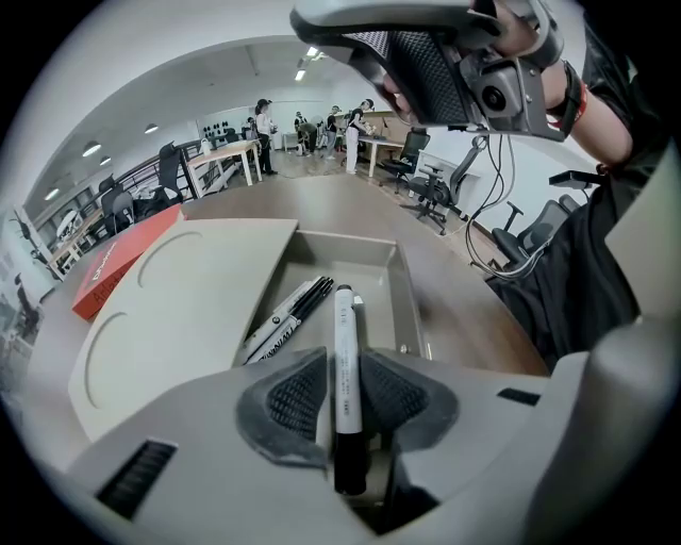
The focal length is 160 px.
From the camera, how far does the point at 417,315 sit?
0.101m

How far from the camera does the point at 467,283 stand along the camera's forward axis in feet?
0.561

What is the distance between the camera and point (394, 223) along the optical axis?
0.847ft

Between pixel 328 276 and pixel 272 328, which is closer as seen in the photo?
pixel 272 328

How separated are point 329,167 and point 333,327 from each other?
407.0cm

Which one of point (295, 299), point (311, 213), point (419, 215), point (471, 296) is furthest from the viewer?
point (419, 215)

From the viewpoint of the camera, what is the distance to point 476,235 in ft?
6.101

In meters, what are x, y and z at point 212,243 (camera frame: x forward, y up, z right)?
(0.122, 0.026, -0.117)

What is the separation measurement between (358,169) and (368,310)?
13.342ft

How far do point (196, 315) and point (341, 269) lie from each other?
129mm

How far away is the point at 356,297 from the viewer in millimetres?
144

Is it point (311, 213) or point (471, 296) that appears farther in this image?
point (311, 213)

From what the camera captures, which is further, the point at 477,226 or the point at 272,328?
the point at 477,226

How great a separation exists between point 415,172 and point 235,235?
10.519 feet

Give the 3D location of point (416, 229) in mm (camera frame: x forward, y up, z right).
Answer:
(250, 70, 126)

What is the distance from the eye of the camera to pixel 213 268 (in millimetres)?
101

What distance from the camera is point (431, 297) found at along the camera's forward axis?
0.513ft

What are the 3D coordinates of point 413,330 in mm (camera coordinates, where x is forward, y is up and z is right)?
(99, -40, 49)

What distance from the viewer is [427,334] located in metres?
0.129

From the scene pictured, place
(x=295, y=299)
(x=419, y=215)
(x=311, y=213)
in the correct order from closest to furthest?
1. (x=295, y=299)
2. (x=311, y=213)
3. (x=419, y=215)

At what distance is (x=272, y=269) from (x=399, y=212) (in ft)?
0.878

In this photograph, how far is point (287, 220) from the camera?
14.8cm

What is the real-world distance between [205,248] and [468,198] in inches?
120.57
